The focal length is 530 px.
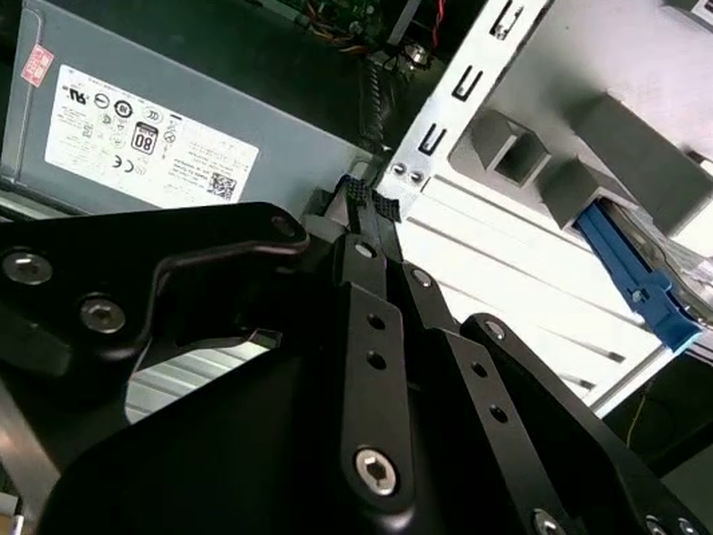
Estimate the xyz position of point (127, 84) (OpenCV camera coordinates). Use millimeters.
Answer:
(-84, -67, 187)

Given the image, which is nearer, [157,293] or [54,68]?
[157,293]

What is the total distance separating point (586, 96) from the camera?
0.343 meters

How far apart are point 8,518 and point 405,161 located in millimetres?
725

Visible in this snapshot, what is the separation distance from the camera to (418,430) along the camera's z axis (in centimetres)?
8.6

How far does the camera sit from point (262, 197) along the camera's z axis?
214 millimetres

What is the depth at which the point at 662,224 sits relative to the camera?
0.246 metres

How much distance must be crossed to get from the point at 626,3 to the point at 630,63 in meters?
0.037

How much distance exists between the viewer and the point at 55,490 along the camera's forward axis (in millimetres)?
54

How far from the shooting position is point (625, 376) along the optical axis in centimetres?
49.7

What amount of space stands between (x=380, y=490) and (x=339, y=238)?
72 mm

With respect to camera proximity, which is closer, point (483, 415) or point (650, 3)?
point (483, 415)

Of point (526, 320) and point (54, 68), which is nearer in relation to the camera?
point (54, 68)

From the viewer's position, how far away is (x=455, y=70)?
0.170m

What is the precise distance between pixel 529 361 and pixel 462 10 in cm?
11.8

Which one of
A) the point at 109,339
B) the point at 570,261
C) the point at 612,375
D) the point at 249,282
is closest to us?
the point at 109,339

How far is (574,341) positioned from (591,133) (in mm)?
208

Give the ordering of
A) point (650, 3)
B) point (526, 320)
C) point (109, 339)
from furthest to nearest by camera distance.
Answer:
point (526, 320) → point (650, 3) → point (109, 339)

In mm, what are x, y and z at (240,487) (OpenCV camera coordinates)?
(-14, 26, 63)

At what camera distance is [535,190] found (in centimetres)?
38.3

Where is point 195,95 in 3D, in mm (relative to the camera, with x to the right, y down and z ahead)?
(-59, -63, 190)

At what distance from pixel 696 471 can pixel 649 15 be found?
1937 mm

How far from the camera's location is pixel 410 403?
0.300ft
